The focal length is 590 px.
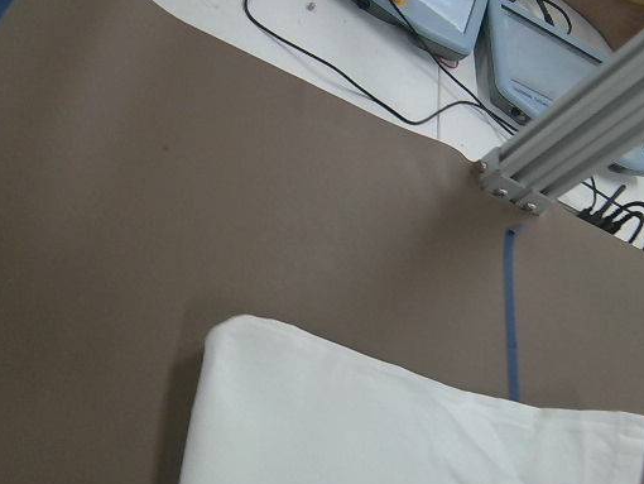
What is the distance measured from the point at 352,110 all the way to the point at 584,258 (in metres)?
0.25

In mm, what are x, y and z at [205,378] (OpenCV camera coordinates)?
(-60, 71, 301)

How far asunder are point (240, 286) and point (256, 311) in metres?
0.02

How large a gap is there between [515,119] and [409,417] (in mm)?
527

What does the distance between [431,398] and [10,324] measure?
0.24m

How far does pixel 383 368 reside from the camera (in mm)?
362

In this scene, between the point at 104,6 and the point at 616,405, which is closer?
the point at 104,6

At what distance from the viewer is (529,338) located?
1.450ft

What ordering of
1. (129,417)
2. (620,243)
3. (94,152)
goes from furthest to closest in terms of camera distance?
(620,243), (94,152), (129,417)

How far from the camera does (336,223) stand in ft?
1.32

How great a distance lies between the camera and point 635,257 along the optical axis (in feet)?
1.86

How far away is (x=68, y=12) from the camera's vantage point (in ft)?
1.24

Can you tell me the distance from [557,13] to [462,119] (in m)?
0.41

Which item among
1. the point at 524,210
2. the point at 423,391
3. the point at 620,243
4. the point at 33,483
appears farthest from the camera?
the point at 620,243

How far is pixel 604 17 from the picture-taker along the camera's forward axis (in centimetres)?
103.6

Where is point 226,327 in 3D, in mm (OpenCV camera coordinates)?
(-52, 47, 317)

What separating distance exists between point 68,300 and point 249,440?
0.12 metres

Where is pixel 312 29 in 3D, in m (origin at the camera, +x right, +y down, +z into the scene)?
(-0.011, -0.237, 0.665)

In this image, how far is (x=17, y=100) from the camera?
33.0 cm

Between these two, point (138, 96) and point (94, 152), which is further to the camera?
point (138, 96)

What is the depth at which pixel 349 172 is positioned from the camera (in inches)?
16.98

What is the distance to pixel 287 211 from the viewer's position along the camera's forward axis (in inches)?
15.22
